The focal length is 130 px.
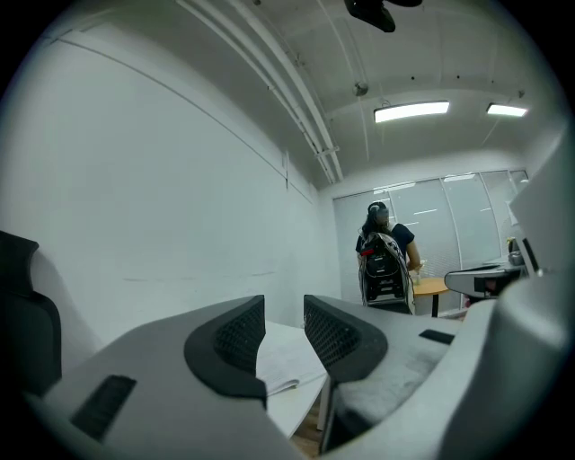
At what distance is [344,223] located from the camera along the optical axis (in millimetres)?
2473

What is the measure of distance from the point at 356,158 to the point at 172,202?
3.212m

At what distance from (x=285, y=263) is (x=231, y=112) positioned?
1.540m

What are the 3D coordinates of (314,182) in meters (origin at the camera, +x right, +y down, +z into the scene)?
(0.636, -1.037, 2.852)

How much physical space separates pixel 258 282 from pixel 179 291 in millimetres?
555

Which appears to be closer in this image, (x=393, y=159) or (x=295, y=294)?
(x=295, y=294)

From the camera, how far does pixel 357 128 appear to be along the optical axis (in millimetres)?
2234

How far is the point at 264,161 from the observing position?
1283 millimetres

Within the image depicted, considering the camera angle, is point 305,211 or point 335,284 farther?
point 335,284

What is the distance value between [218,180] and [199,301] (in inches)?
28.61

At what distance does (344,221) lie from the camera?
8.133 feet

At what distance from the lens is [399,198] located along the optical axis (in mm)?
2031

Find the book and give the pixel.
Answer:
[286,365]

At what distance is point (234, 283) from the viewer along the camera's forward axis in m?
0.789

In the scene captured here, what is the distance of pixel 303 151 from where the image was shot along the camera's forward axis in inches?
97.20

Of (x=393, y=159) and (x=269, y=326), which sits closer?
(x=269, y=326)

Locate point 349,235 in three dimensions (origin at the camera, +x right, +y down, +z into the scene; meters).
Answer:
(1.177, 0.109, 2.395)

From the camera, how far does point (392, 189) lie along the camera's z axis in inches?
83.32
